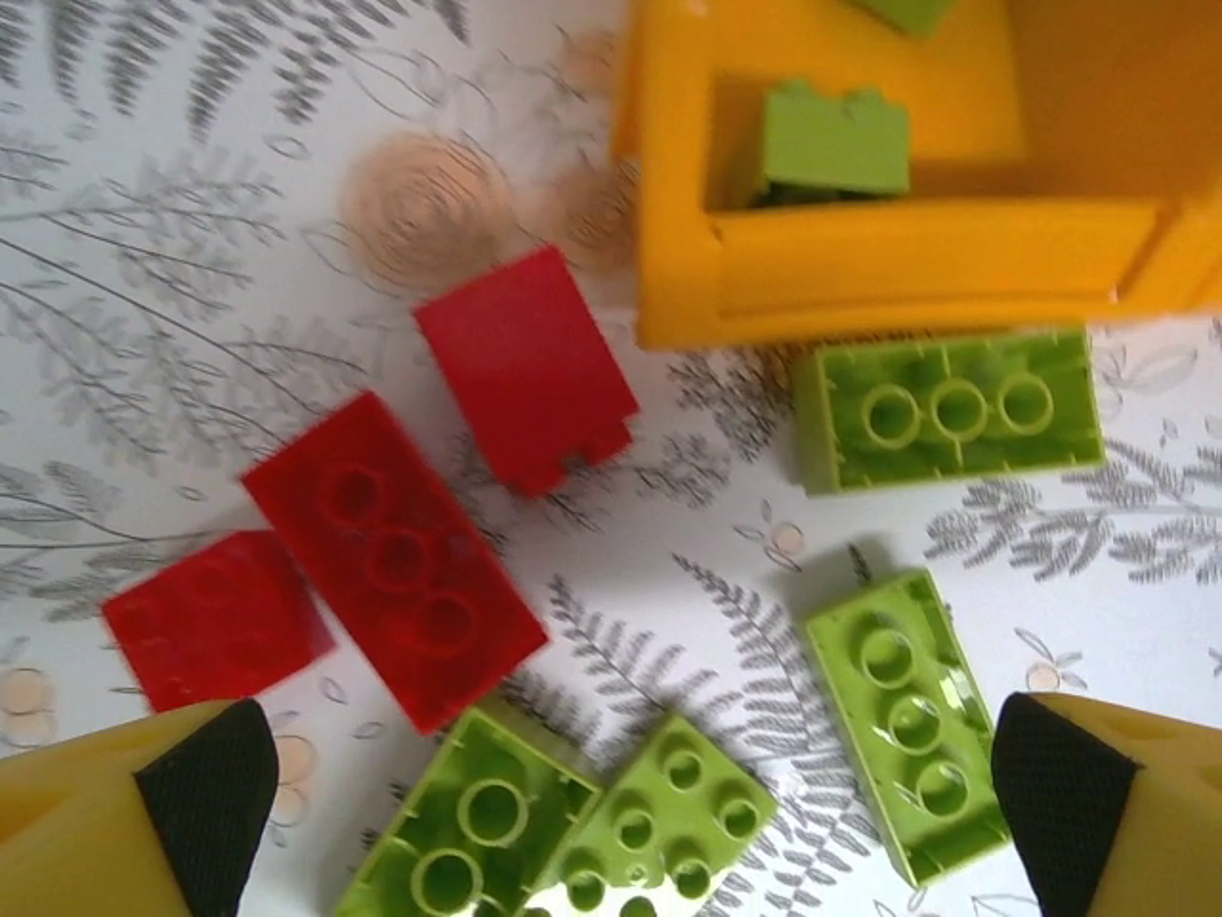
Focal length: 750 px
Question: Confirm or deny: the small lime brick at 888,654 is wider than 5 centimetres. Answer yes or no.
Answer: no

Question: How long is the small lime brick at 888,654 in reality?
Answer: The longest side of the small lime brick at 888,654 is approximately 6.4 centimetres.

Question: How far do you reckon the small lime brick at 888,654 is from the orange-yellow plastic bin at 1066,115?
Answer: Measured point to point, the small lime brick at 888,654 and the orange-yellow plastic bin at 1066,115 are 13.6 centimetres apart.

Question: Camera-to-orange-yellow plastic bin range?
Answer: Judging by eye, the orange-yellow plastic bin is 17.7 centimetres from the camera.

